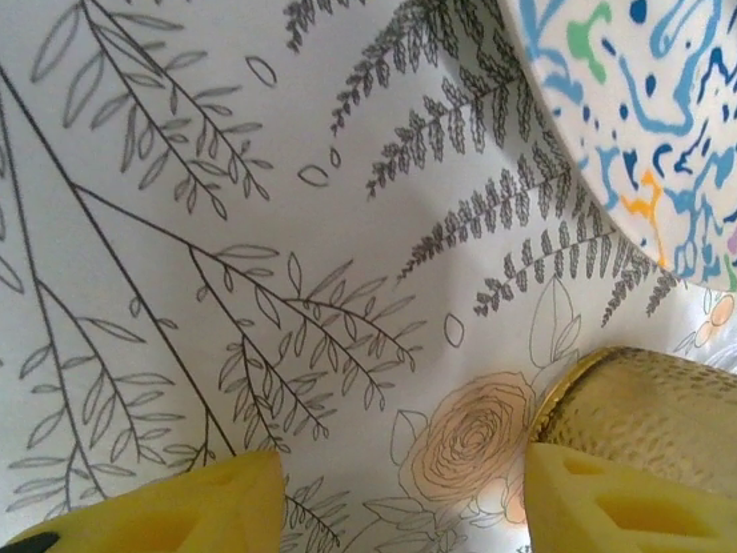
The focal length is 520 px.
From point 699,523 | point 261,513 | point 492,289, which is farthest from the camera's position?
point 492,289

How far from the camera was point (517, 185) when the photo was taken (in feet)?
0.33

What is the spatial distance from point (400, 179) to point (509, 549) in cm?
12.9

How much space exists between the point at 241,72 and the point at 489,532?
0.14 metres

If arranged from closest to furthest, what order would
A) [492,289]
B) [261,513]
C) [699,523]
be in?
1. [699,523]
2. [261,513]
3. [492,289]

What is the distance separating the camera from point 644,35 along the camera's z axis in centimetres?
7.9

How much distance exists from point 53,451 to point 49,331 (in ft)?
0.07

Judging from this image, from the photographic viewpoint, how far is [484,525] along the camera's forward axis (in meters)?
0.15

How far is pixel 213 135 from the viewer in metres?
0.07

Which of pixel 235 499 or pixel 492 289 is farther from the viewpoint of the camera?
pixel 492 289

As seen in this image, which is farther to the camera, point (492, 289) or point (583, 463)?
point (492, 289)

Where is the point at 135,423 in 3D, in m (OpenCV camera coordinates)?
(-0.037, 0.023, 0.084)

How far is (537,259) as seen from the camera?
11.2 centimetres

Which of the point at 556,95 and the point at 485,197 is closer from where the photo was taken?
the point at 556,95

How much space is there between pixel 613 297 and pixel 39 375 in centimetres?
12.4

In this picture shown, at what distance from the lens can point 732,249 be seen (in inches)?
4.29

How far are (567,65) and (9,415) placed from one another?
0.09m

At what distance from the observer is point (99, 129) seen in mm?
66

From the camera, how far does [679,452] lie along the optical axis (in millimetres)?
102

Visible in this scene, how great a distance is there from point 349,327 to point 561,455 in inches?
1.66

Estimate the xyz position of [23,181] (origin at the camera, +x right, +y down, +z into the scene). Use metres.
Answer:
(-0.042, -0.011, 0.064)

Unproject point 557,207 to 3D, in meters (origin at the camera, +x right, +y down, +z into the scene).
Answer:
(0.040, -0.015, 0.108)

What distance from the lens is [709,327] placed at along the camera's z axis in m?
0.16
